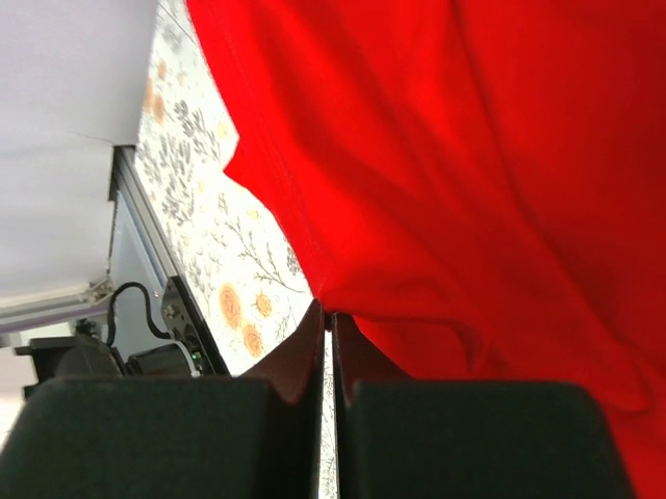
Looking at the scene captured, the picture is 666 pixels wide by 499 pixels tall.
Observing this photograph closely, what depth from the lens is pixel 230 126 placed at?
1.012 feet

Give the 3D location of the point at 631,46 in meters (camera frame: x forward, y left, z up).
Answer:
(0.117, -0.086, 0.060)

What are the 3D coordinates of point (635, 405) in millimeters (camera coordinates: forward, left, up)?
(127, -95, -48)

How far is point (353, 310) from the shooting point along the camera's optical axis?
0.416 ft

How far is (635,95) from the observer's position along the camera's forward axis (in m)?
0.118

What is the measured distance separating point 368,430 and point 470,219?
0.129 metres

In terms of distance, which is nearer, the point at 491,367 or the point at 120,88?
the point at 491,367

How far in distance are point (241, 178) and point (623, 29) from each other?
21.7cm

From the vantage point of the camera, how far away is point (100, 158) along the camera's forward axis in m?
0.521

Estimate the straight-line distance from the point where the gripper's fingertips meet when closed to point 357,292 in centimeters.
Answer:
2.5

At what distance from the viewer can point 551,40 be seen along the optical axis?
13.1 centimetres

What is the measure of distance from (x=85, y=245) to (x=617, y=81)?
68.3 cm

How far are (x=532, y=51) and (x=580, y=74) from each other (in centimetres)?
1.8

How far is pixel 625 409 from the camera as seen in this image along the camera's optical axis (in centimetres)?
12.9

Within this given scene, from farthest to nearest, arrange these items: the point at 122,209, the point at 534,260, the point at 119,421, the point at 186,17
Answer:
the point at 122,209 → the point at 186,17 → the point at 534,260 → the point at 119,421

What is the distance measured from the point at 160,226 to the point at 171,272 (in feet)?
0.176

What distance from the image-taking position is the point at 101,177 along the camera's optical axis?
543mm

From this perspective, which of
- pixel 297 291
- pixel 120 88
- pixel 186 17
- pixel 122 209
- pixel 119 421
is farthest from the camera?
pixel 122 209

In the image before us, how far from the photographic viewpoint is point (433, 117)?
153 mm

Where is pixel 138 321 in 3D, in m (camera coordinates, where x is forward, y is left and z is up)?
(0.570, 0.273, -0.095)

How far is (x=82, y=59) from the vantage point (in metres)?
0.423

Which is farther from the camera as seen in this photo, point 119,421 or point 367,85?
point 367,85

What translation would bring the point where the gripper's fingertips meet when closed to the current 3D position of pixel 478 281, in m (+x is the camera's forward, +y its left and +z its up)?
(0.000, -0.054, 0.009)

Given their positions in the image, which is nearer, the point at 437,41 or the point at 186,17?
the point at 437,41

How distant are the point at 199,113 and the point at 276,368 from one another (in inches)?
12.42

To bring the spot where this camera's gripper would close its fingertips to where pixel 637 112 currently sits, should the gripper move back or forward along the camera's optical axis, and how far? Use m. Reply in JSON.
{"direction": "back", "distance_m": 0.031}

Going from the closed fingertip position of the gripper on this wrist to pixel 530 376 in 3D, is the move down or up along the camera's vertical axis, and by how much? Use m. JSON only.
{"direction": "down", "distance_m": 0.027}
